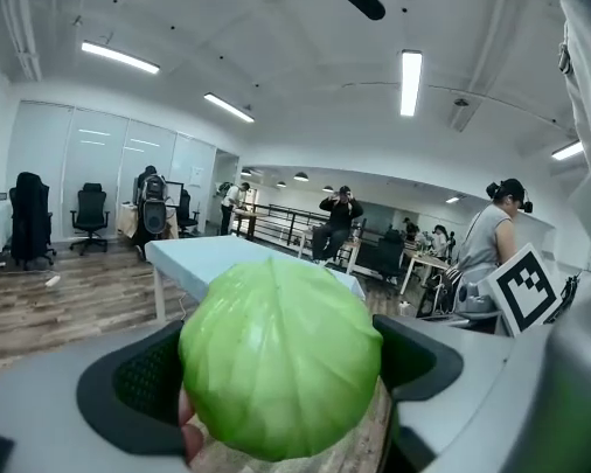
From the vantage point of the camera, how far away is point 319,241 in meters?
2.807

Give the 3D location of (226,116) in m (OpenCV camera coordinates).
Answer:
(-1.703, -3.097, 3.752)

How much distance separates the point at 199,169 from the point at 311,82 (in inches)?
122.61

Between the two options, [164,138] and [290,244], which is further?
[290,244]

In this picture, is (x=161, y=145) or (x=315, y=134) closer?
(x=161, y=145)

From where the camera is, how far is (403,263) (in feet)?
10.865

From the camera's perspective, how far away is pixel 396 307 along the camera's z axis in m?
2.362

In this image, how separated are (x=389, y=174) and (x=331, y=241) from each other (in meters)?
1.897

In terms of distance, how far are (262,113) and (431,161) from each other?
406.7 cm

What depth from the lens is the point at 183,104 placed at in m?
2.826

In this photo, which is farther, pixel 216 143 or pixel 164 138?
pixel 216 143

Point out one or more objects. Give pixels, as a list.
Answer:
- cabbage (280, 359)

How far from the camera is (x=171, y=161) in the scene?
3.058 m

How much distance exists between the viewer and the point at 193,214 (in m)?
3.785

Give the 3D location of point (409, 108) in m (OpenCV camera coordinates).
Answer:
(1.560, -1.692, 1.858)

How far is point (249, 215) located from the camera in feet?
13.856

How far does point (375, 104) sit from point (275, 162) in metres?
2.642

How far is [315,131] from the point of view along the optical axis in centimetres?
371.8
